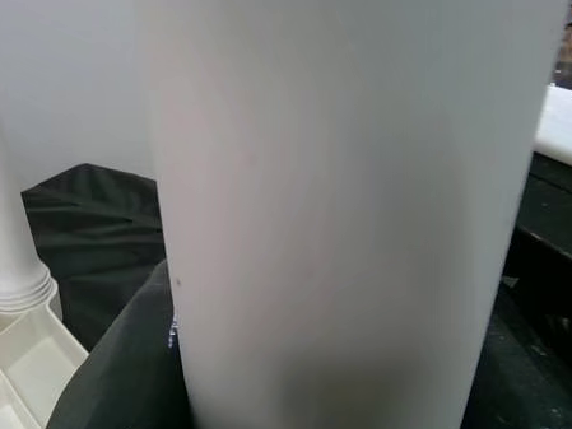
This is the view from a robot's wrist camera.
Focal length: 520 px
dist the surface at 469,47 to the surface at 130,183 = 0.657 metres
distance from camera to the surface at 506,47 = 0.051 metres
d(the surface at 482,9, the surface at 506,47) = 0.005 metres
